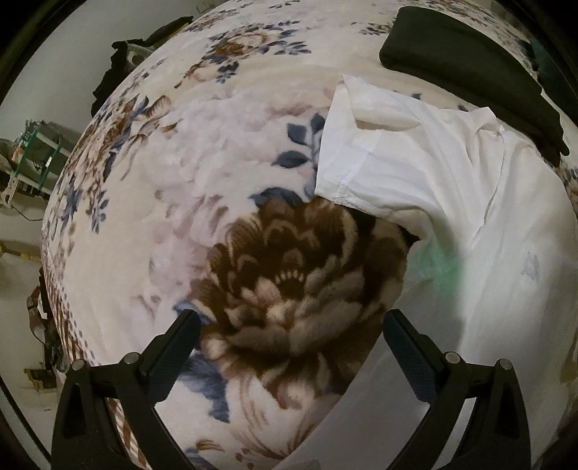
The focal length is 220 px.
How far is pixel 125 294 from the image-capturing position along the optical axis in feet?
0.531

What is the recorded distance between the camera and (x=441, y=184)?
128mm

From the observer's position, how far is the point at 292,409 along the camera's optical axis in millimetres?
119

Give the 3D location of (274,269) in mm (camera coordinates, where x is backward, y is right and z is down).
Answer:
(-146, -10, 16)

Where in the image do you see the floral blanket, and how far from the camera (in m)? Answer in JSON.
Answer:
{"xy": [188, 188], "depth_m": 0.173}

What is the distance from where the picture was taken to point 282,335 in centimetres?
13.4

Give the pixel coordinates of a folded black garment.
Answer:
[476,68]

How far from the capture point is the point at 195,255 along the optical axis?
0.516 ft

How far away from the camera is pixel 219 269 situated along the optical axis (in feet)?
0.500

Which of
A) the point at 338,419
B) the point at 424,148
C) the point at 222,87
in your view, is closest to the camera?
the point at 338,419

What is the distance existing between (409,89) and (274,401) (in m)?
0.306

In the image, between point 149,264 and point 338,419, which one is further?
point 149,264

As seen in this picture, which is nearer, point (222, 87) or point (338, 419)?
point (338, 419)

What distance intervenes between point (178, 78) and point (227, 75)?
0.101 meters

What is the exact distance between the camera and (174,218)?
16.9 cm

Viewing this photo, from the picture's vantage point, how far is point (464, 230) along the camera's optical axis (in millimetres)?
119

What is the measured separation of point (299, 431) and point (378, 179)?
0.617ft

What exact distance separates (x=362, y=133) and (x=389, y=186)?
2.14 inches

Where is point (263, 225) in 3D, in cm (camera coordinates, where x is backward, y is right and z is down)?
(-15.4, -1.8, -1.4)
